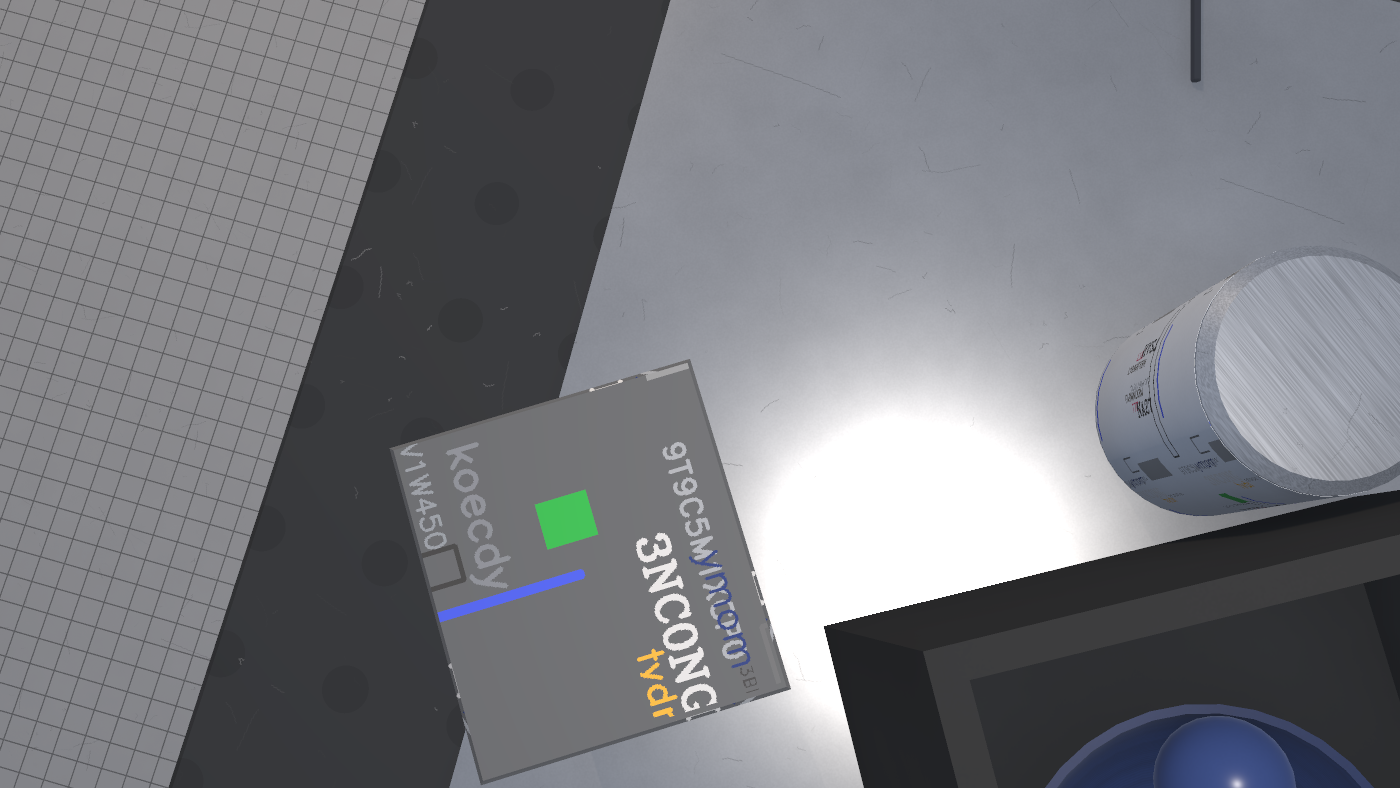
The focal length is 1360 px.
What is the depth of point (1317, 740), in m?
0.441
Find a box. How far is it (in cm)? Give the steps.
Location: (587, 571)
Endpoints: (536, 404), (635, 736)
Size in pixels = sqrt((635 - 536)**2 + (736 - 404)**2) = 346 px
True size ~ 7.1 cm
Depth = focal length * true size / size in pixels = 1360 * 7.1 / 346 = 27.9 cm
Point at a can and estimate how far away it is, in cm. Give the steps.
Location: (1261, 388)
Endpoints: (1235, 272), (1271, 506)
Size in pixels = sqrt((1271 - 1235)**2 + (506 - 272)**2) = 237 px
True size ~ 7.3 cm
Depth = focal length * true size / size in pixels = 1360 * 7.3 / 237 = 41.9 cm
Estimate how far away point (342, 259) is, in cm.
51.2
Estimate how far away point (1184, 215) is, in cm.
51.2
